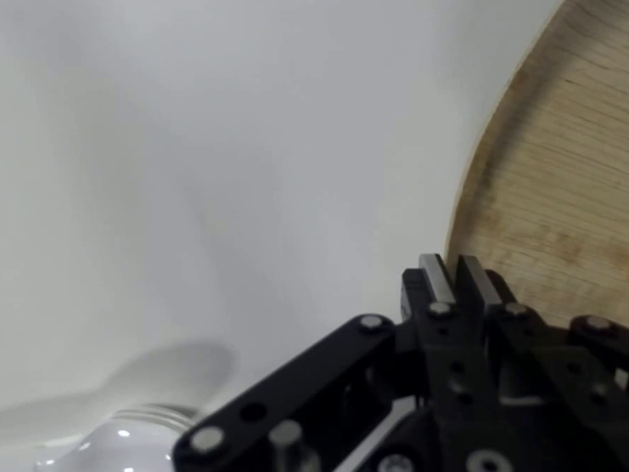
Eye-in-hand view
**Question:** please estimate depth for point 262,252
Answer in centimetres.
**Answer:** approximately 21.4 centimeters

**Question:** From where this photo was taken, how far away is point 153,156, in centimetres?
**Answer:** approximately 19.5 centimeters

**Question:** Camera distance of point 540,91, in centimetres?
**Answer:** approximately 16.9 centimeters

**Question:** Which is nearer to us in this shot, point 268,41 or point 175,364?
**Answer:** point 268,41

